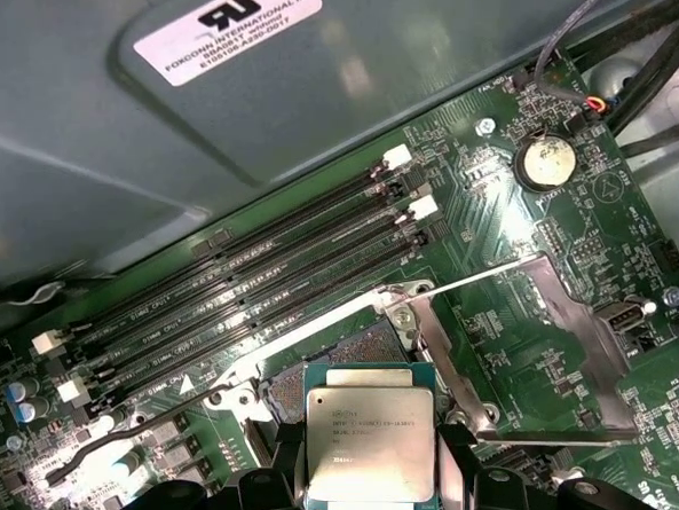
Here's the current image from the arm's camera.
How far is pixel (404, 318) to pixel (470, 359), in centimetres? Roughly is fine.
3 cm
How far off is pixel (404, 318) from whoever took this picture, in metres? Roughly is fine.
0.17 m
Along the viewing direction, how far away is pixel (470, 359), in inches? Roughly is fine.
7 in
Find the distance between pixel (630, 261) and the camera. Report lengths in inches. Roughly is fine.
7 in
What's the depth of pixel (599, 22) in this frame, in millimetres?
187 mm
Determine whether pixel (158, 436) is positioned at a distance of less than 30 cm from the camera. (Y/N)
Y
